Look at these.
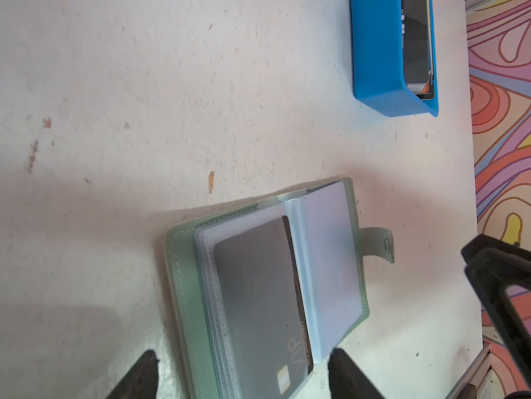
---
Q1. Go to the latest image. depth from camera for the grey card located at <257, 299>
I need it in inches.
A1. 5.3

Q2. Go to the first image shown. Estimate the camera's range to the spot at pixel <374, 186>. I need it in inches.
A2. 10.4

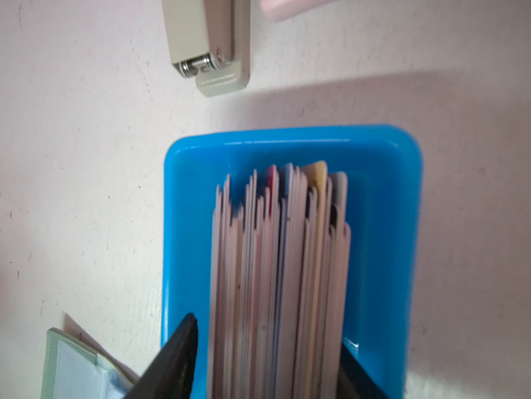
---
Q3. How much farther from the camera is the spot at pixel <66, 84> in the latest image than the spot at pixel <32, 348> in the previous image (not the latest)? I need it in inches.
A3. 4.3

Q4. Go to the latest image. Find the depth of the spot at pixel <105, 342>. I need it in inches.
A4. 6.9

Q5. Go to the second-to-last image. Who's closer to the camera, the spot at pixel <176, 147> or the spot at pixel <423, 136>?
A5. spot at pixel <176, 147>

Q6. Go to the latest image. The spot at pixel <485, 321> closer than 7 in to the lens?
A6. Yes.

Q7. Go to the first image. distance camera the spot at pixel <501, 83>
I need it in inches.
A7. 26.2

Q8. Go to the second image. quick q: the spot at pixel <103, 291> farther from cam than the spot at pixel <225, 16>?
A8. Yes.

